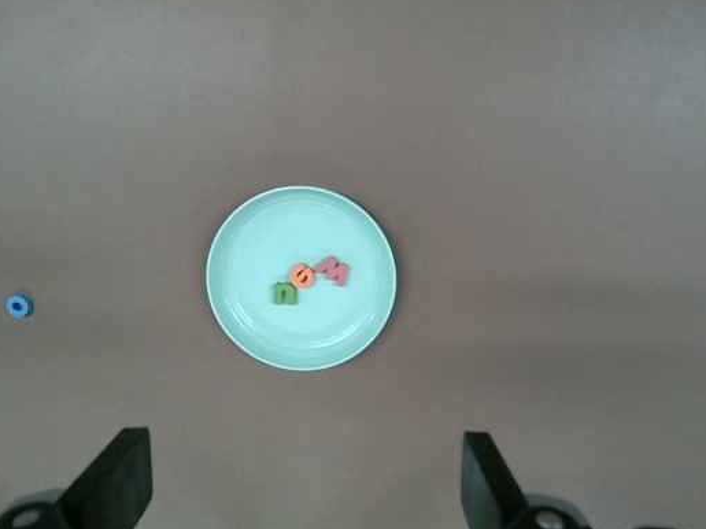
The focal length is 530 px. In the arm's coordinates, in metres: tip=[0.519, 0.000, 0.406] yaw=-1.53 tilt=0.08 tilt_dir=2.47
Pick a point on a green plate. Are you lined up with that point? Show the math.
Green plate: pixel (241, 303)
Spot straight below the gripper: (352, 239)
Gap right in the picture ≈ -0.120 m
Gap up in the picture ≈ -0.071 m
Picture right, in the arm's axes = (cos(yaw), sin(yaw)) = (cos(-1.53), sin(-1.53)) = (0.041, -0.999)
Picture up, in the arm's axes = (-sin(yaw), cos(yaw)) = (0.999, 0.041)
Move = gap right × picture right + gap up × picture up = -0.120 × (0.041, -0.999) + (-0.071) × (0.999, 0.041) = (-0.076, 0.117) m
Target = tip + move = (0.519, 0.000) + (-0.076, 0.117) = (0.443, 0.117) m
Distance to move = √((-0.076)² + 0.117²) = 0.140 m
Lined up (within 0.02 m)? 0.140 ≥ 0.02, so no
